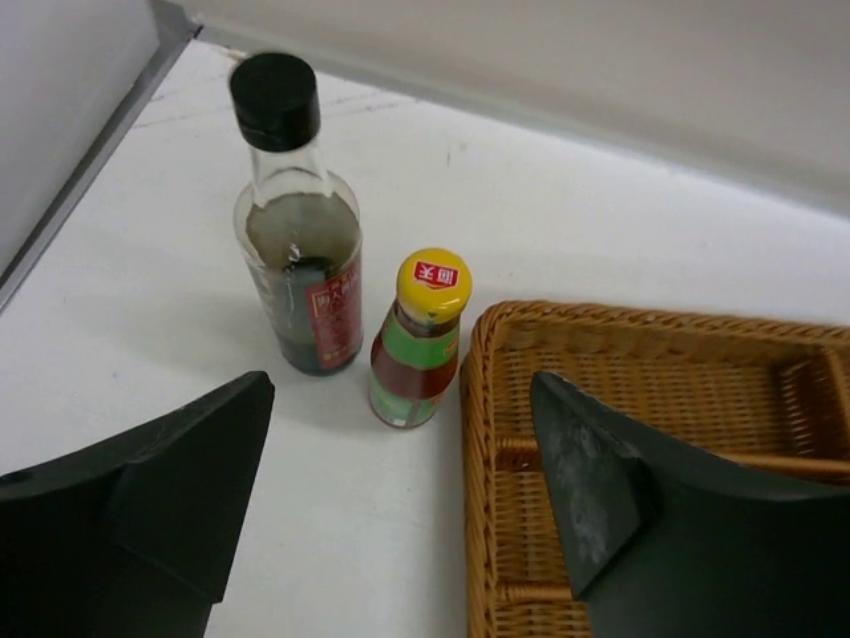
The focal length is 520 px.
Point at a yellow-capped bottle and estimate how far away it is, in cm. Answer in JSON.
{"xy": [415, 346], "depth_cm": 25.2}
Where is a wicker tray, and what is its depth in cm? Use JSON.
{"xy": [751, 391], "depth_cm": 42.0}
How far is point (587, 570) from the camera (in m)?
0.104
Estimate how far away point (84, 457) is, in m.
0.085
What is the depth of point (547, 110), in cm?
53.9
